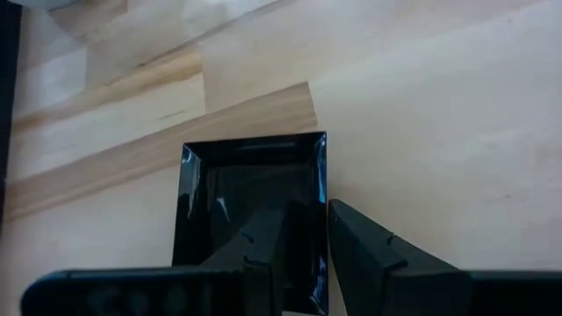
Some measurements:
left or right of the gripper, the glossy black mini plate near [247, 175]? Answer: left
